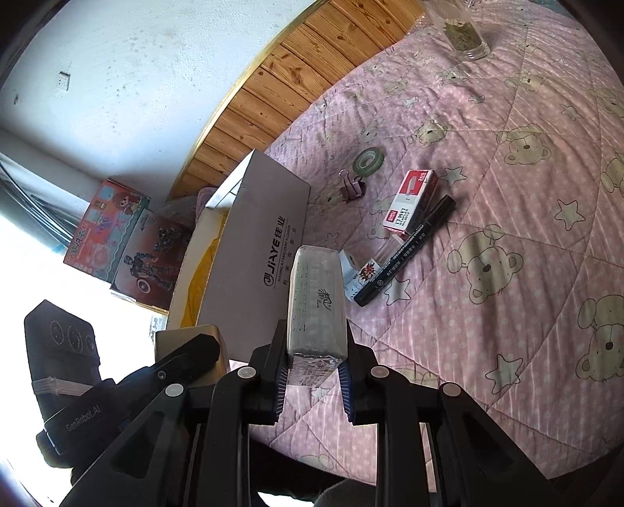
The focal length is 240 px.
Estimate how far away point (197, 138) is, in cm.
71.8
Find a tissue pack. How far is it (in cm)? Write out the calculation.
Position in the image: (316, 300)
Endpoints: (287, 317), (346, 316)
Apparent size = √((346 - 287)² + (317 - 316)²) = 59 px
Actual size ≈ 2.4 cm
Distance = focal length × actual size / apparent size = 240 × 2.4 / 59 = 9.8 cm
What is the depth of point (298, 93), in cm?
57.6
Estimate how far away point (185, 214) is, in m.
1.00
